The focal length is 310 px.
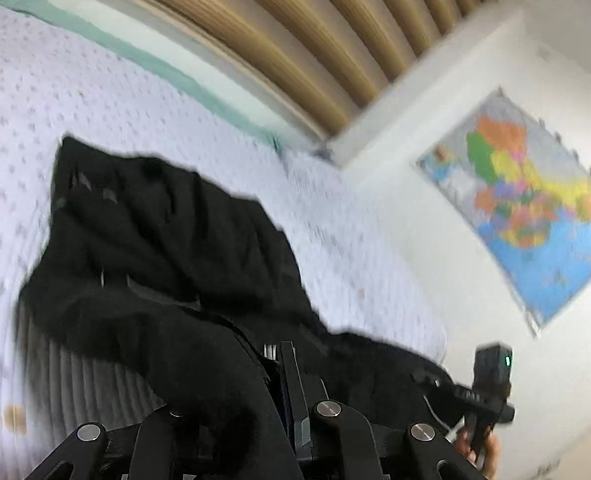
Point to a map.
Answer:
(527,203)

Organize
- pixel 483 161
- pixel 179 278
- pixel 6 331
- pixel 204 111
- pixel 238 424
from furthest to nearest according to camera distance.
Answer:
1. pixel 483 161
2. pixel 204 111
3. pixel 179 278
4. pixel 6 331
5. pixel 238 424

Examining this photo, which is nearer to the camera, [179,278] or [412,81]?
[179,278]

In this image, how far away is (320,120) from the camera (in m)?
1.267

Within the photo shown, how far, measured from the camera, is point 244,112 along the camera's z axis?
112.7 cm

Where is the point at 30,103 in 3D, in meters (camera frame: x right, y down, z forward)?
(-0.441, -0.256, 0.336)

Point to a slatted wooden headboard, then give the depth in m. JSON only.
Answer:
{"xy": [265, 15], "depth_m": 0.825}

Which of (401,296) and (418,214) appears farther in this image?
(418,214)

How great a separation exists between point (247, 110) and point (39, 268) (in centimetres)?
106.5

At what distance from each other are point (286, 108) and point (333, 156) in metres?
0.311

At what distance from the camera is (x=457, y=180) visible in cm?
117.5

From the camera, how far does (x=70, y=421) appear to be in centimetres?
15.5

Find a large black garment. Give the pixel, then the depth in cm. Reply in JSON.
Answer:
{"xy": [176, 247], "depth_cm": 33.1}

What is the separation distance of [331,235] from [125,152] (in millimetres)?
672

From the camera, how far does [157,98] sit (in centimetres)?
73.1

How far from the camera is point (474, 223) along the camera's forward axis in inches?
43.04

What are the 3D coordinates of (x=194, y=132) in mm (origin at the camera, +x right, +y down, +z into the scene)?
(-278, -311, 795)

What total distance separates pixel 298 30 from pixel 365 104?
50.0 centimetres

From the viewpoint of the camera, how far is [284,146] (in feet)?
3.932

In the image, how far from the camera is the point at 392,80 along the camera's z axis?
1.239 metres
